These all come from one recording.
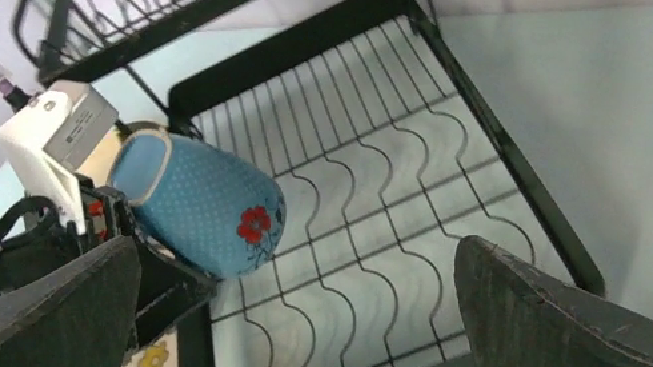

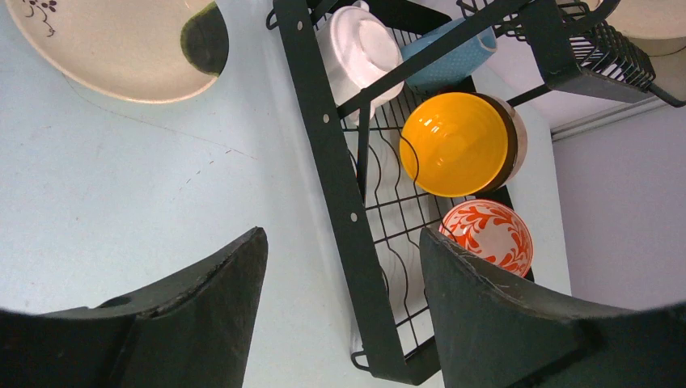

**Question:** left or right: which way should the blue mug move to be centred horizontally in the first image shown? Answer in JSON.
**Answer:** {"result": "right"}

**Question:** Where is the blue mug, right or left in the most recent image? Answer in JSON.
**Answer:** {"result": "right"}

